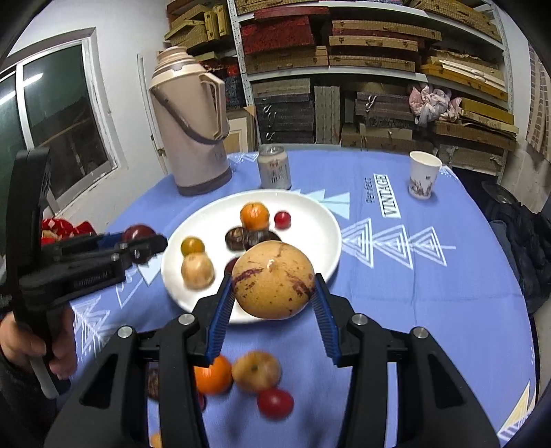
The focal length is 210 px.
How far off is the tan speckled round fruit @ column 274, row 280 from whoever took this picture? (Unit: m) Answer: 0.099 meters.
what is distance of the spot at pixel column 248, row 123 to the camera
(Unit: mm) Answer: 1273 millimeters.
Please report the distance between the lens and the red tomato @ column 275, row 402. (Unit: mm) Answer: 131 millimeters.
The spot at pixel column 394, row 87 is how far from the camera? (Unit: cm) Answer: 93.3 centimeters.
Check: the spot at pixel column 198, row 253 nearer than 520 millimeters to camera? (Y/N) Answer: Y.
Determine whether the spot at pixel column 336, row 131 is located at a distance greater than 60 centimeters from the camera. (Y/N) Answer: Y.
